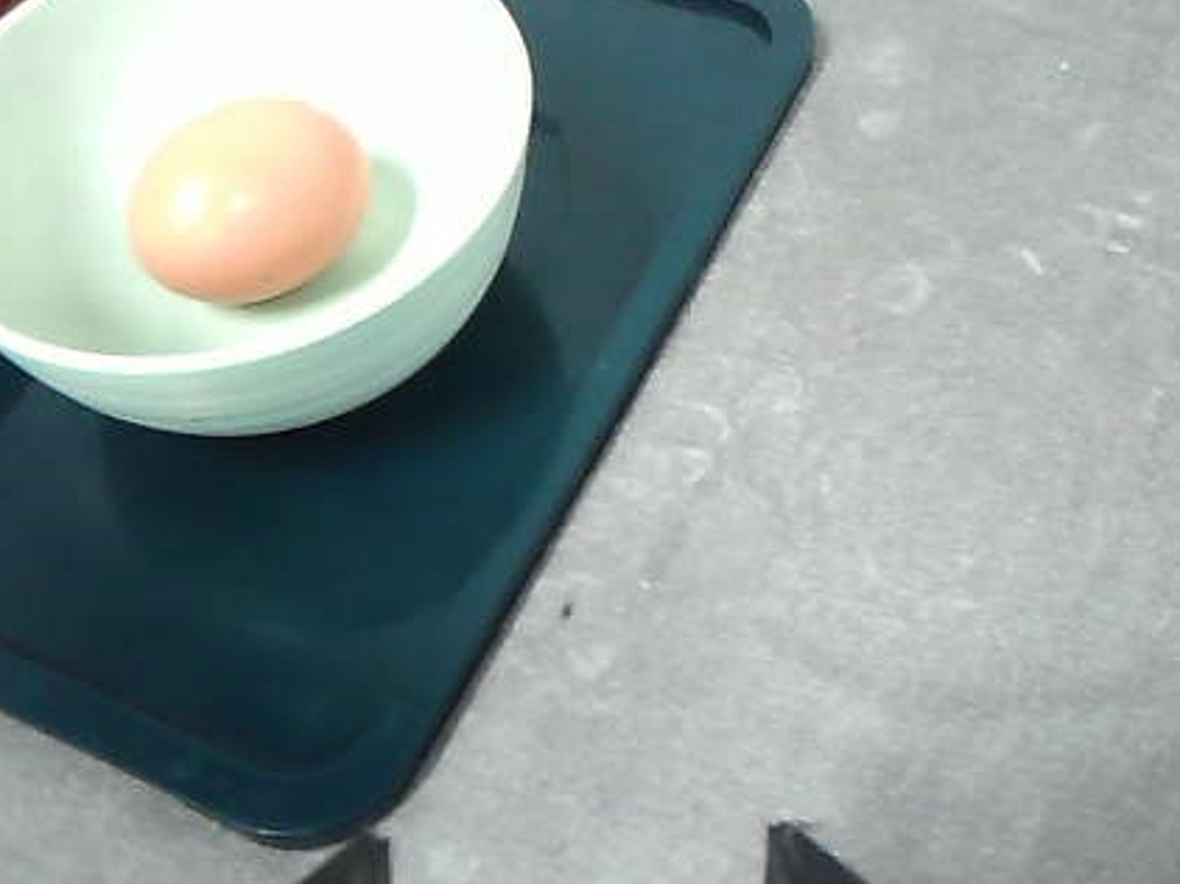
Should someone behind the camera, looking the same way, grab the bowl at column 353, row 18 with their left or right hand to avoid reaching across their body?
left
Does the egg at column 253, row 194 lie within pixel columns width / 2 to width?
no
